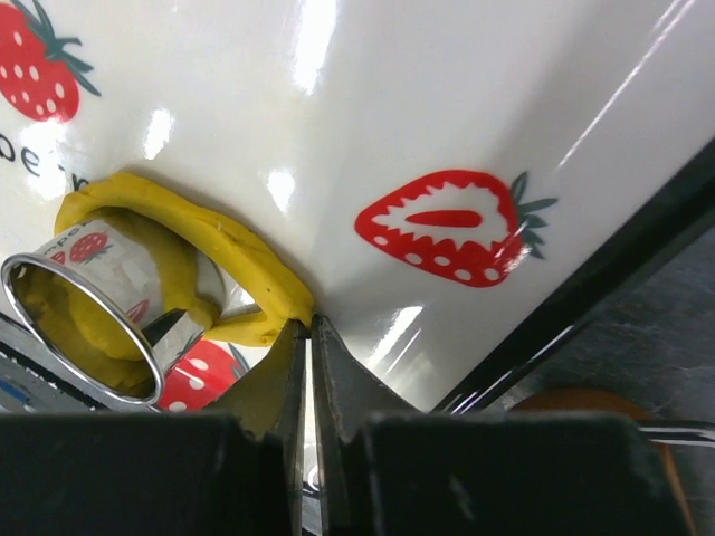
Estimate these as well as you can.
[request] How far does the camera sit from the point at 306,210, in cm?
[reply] 12.2 cm
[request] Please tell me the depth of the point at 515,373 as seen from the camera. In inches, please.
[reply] 5.3 in
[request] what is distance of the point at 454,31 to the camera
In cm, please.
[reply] 8.3 cm
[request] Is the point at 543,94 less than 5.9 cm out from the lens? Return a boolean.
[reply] False
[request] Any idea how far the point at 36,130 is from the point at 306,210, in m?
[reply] 0.092 m
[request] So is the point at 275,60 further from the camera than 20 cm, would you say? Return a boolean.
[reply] False
